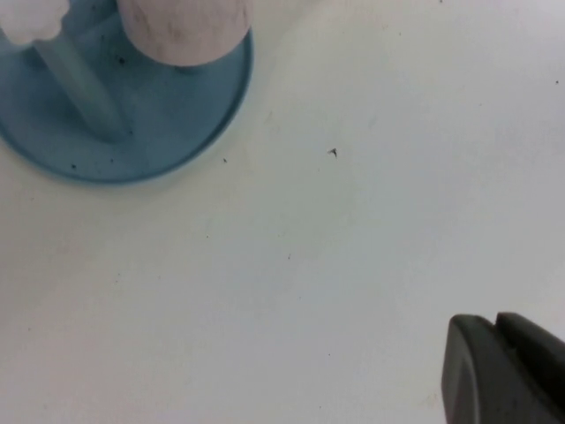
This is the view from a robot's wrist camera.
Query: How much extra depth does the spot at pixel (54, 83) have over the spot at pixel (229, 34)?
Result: 7.0 centimetres.
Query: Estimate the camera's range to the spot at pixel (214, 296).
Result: 34.5 centimetres.
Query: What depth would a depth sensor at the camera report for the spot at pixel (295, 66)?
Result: 38.2 centimetres.
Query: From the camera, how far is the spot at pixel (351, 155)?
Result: 36.8 centimetres.
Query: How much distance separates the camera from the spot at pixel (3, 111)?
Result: 36.5 centimetres.
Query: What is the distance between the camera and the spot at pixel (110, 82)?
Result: 37.3 centimetres.
